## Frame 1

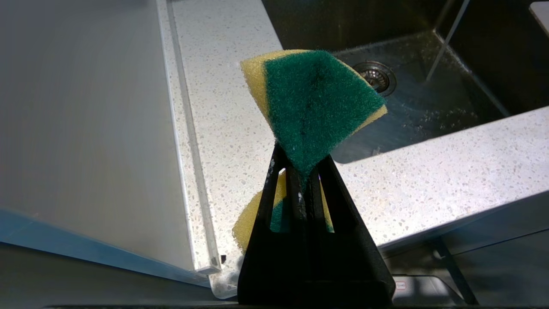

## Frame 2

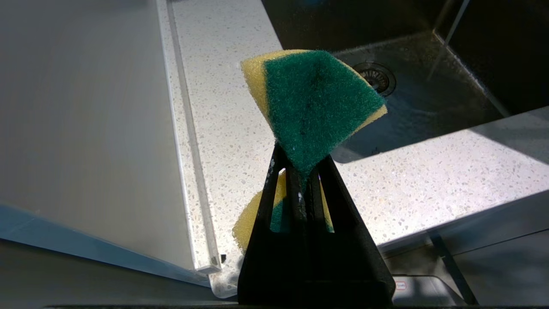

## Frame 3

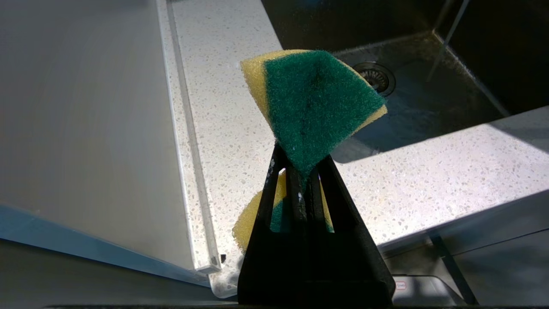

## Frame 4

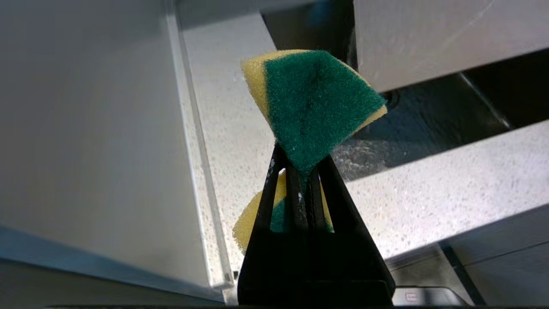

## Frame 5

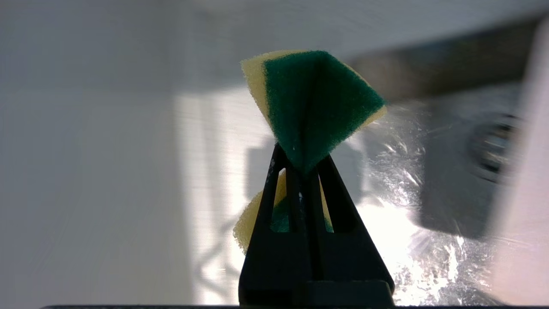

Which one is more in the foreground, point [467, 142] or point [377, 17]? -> Point [377, 17] sits closer.
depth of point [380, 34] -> Depth: 33.2 cm.
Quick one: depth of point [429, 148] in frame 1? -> I'd say 33.9 cm.
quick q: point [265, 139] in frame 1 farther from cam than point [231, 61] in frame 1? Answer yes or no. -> no
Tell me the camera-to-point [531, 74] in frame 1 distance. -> It's about 56.8 cm away.
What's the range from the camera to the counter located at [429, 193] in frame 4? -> About 33.8 cm from the camera.
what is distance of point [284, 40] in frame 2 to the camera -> Approximately 65.7 cm.
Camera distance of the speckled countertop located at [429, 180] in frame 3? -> About 32.1 cm from the camera.
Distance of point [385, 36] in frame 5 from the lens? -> About 33.2 cm from the camera.
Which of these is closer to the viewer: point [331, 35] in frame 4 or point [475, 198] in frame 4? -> The nearer one is point [475, 198] in frame 4.
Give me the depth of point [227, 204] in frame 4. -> 35.6 cm, roughly.
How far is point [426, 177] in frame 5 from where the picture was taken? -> Looks like 49.9 cm.
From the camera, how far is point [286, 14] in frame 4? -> 59.2 cm.
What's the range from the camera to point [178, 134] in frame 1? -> Around 35.7 cm.
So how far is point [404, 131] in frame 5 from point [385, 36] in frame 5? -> Straight line: 23.2 cm.
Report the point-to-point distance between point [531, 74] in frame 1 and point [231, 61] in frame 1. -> Just about 61.0 cm.
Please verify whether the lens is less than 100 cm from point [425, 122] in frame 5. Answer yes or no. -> yes
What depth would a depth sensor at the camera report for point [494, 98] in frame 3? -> Depth: 63.8 cm.
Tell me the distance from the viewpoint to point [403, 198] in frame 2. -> Estimated at 31.2 cm.
